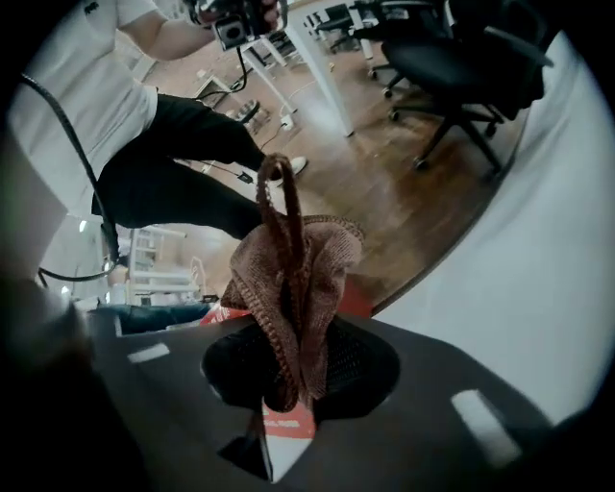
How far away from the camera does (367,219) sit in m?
0.615

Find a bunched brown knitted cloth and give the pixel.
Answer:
(299, 270)

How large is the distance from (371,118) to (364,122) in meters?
0.047

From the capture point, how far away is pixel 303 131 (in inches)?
33.75

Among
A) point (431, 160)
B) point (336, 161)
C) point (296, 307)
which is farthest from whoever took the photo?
point (336, 161)

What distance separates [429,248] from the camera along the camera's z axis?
0.479 m

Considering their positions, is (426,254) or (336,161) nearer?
(426,254)

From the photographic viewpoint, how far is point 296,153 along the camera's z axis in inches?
33.82

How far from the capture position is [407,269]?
513mm

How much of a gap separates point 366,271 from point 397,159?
1.788 ft

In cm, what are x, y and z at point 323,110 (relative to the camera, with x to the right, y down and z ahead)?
(10.7, -92.2, 79.7)

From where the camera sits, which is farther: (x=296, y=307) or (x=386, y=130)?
(x=386, y=130)

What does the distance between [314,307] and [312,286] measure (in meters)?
0.012

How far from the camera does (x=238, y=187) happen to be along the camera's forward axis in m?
1.099

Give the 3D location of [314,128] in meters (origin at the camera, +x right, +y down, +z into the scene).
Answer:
(0.045, -0.765, 0.814)

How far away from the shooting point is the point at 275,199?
878 mm

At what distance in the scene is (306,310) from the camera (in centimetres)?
8.2

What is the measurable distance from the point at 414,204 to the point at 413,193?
0.158ft
